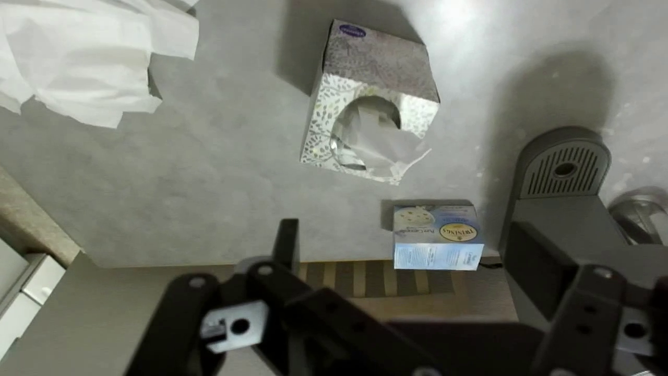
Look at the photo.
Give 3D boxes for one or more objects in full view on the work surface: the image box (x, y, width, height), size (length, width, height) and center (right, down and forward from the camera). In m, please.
- crumpled white tissue: [333, 104, 98, 75]; [0.103, 0.046, 0.209]; [0.034, -0.080, 0.389] m

